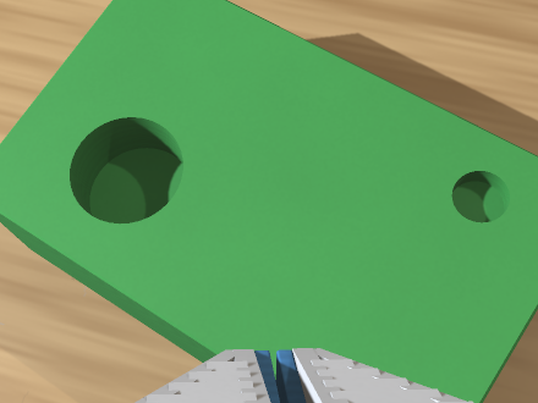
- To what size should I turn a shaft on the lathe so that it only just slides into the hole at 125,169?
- 2.2 cm
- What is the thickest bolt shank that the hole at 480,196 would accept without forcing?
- 1.0 cm
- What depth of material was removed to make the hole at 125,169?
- 1.4 cm
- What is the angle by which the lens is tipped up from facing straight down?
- 23°
